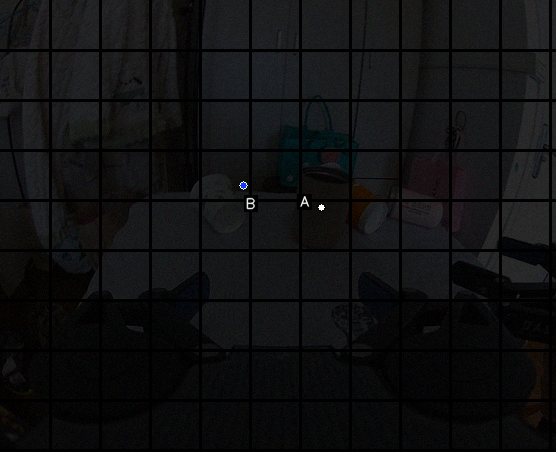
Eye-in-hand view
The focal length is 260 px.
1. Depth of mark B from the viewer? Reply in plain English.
Estimated at 1.107 metres.
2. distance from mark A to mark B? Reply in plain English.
That's roughly 0.819 metres.
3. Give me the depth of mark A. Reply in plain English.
Depth: 0.325 metres.
